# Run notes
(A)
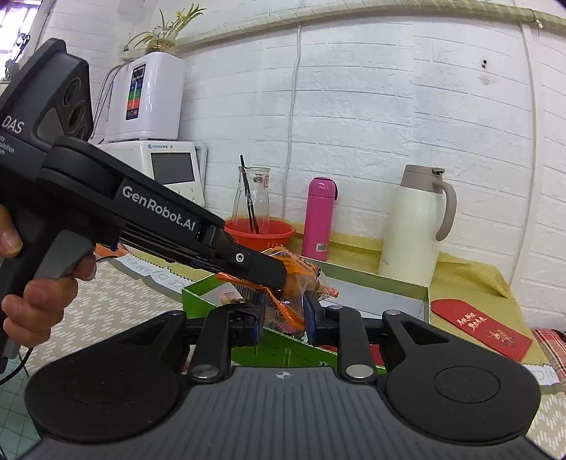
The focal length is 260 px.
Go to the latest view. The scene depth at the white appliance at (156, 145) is 26 in.
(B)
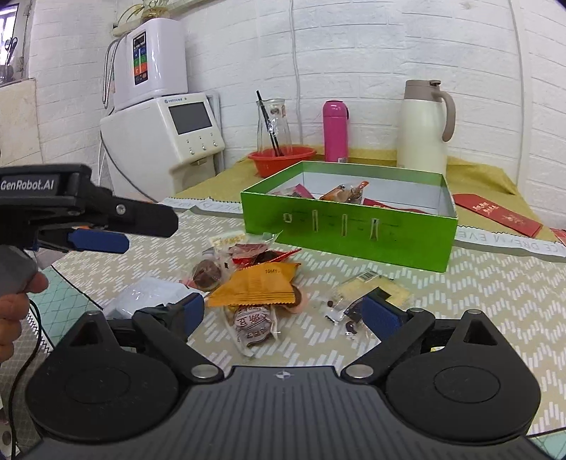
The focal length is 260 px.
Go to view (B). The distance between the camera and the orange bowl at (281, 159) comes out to 24 in.
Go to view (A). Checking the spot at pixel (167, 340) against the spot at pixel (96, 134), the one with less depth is the spot at pixel (167, 340).
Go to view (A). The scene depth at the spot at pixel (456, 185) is 21 in.
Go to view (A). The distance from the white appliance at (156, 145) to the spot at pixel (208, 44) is 17 in.
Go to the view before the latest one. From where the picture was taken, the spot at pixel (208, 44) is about 29 in away.
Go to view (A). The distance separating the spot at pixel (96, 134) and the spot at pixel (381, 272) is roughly 45 in.
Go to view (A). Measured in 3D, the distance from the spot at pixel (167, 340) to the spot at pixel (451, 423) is 3 in.
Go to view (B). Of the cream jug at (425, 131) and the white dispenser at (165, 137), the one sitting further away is the white dispenser.
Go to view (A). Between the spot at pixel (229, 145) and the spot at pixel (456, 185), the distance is 25 in.
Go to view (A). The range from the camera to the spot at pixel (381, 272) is 22 in.
